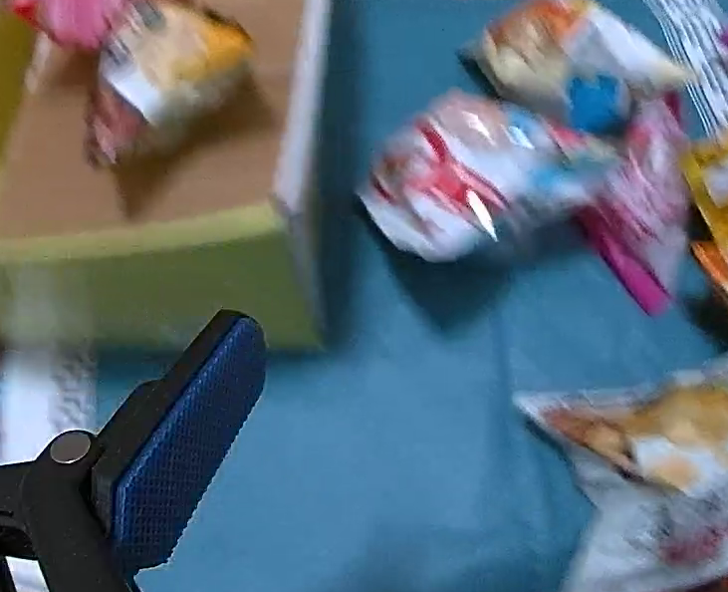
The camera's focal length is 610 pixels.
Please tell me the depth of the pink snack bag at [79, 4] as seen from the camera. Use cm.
35.6

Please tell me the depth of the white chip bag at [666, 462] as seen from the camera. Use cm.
24.3

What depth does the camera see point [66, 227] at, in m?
0.375

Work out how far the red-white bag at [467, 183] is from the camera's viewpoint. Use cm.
28.5

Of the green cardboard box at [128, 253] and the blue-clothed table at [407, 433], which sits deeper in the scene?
blue-clothed table

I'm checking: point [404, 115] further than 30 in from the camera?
no

